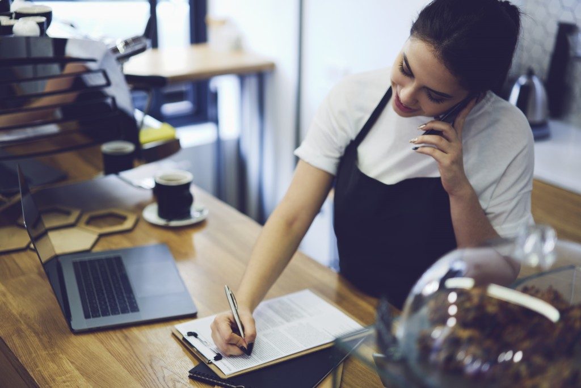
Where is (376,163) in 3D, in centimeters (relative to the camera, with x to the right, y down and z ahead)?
(19, -7, 132)

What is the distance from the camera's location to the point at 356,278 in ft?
4.25

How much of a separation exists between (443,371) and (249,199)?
283 cm

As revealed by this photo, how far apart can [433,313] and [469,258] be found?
0.29ft

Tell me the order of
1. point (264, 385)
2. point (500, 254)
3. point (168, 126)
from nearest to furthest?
point (500, 254) → point (264, 385) → point (168, 126)

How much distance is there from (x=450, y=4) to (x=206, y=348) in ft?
2.47

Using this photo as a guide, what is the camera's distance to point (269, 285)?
1.19 metres

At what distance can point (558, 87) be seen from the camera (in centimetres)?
217

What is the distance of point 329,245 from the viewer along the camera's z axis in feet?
9.66

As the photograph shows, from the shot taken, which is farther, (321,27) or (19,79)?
(321,27)

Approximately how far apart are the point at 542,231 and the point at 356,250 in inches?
26.8

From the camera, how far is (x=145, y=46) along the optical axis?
161 centimetres

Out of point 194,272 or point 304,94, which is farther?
point 304,94

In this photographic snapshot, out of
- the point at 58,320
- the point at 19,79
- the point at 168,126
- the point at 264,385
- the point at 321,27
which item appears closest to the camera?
the point at 264,385

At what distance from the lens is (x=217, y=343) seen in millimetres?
1030

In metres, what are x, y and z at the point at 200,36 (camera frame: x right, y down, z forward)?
(-0.51, -0.90, 3.40)

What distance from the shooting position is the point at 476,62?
3.46ft

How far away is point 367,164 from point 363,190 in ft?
0.23

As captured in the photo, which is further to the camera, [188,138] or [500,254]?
[188,138]

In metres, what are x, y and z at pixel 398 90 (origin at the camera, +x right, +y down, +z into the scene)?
(0.21, -0.20, 1.17)

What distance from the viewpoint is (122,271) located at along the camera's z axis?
1.30 m

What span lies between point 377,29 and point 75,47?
1.38 meters

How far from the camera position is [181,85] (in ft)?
11.2
